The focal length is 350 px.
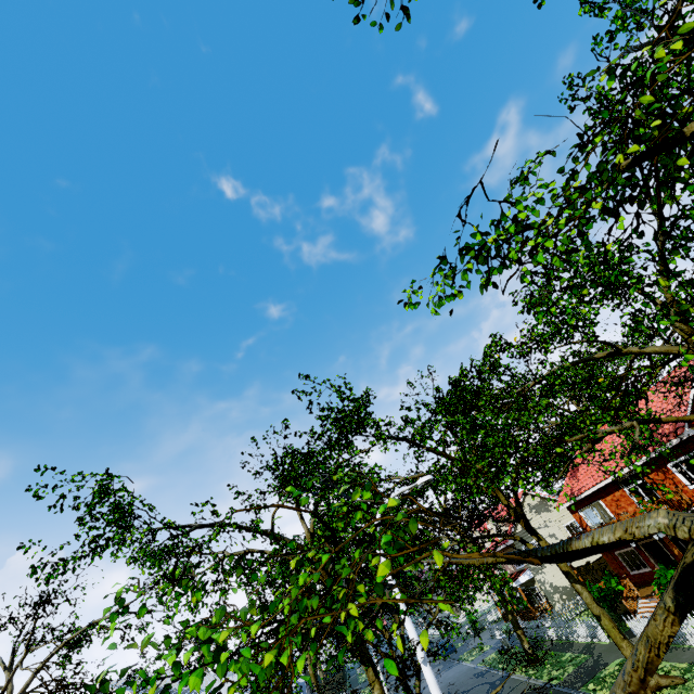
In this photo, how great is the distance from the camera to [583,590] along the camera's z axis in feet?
50.5

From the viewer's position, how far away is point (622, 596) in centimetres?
2269

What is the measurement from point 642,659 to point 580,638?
29355mm

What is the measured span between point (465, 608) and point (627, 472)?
525 inches

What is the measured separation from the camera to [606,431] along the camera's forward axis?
30.1 ft

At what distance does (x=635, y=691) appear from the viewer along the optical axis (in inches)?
71.3

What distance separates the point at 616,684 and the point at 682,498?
24.7 m

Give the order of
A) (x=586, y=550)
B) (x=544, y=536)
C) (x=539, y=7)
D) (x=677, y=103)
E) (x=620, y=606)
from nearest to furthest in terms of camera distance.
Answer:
(x=586, y=550) < (x=677, y=103) < (x=539, y=7) < (x=620, y=606) < (x=544, y=536)

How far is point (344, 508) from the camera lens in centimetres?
409

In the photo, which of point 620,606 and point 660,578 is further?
point 620,606

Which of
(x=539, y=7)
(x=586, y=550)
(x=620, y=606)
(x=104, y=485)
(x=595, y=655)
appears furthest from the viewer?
(x=620, y=606)

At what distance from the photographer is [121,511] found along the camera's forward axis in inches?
479

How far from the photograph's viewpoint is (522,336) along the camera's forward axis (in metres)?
12.8

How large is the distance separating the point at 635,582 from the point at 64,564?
1272 inches

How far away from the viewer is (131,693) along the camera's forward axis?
23203mm

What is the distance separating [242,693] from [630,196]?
19.9 metres

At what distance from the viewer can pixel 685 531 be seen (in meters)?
1.96

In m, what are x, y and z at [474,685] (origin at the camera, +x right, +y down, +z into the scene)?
(9.03, 24.02, 24.59)

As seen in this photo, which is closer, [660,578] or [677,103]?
[677,103]

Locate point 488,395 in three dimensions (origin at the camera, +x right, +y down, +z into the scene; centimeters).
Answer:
(609, 208, 1492)

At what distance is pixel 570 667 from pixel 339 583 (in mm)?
25217

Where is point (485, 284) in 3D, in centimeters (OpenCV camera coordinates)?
(155, -70, 389)

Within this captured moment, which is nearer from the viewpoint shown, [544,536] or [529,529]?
[529,529]
